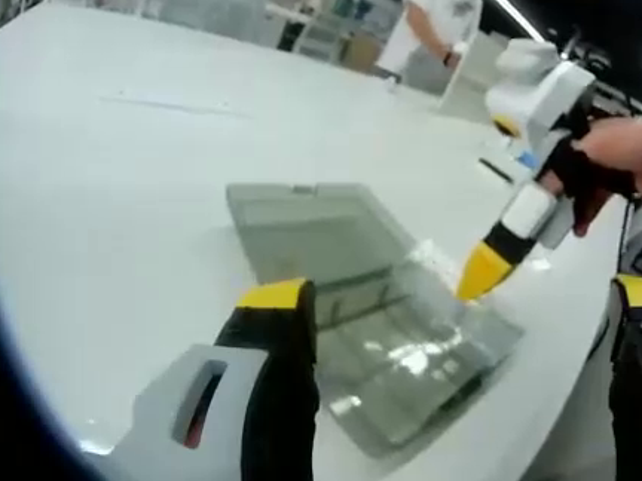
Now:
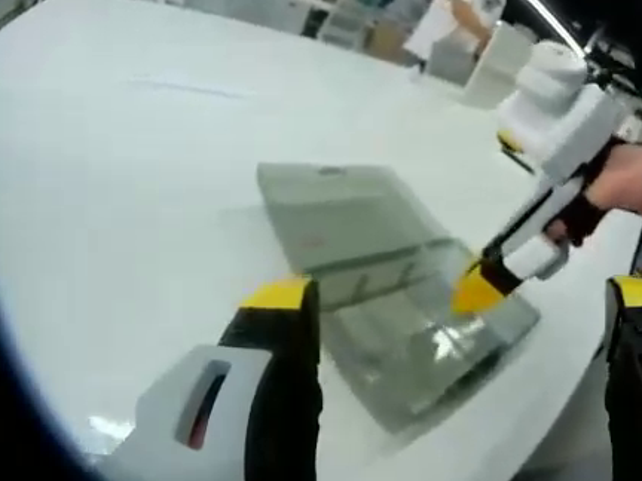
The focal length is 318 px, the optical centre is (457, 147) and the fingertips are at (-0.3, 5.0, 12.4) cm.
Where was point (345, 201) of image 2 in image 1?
[318, 221]
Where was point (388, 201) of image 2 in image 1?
[362, 220]
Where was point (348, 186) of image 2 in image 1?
[321, 205]
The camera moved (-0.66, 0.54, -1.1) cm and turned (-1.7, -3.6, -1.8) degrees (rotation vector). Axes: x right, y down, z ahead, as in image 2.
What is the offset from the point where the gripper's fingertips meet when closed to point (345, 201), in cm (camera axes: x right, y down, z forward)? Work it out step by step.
In image 1: (318, 221)
Lens distortion: too large to triangulate
Depth ≈ 29.0 cm
Right of the camera ≈ -10.8 cm
Down from the camera ≈ 5.2 cm
Offset = (right, down, depth) − fingertips = (-10.8, 5.2, 29.0) − (-0.3, 5.0, 12.4) = (-10.5, 0.2, 16.6) cm
Between the fingers? no
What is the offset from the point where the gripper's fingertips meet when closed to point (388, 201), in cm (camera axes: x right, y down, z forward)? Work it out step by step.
In image 1: (362, 220)
Lens distortion: small
Without the rotation = (362, 220) rotated by (1.7, 3.6, 1.8) degrees = (382, 206)
Disparity in x = 382 − 388 = -6 px, too small to triangulate
Depth ≈ 32.8 cm
Right of the camera ≈ -7.3 cm
Down from the camera ≈ 5.7 cm
Offset = (right, down, depth) − fingertips = (-7.3, 5.7, 32.8) − (-0.3, 5.0, 12.4) = (-7.0, 0.7, 20.4) cm
Between the fingers? no
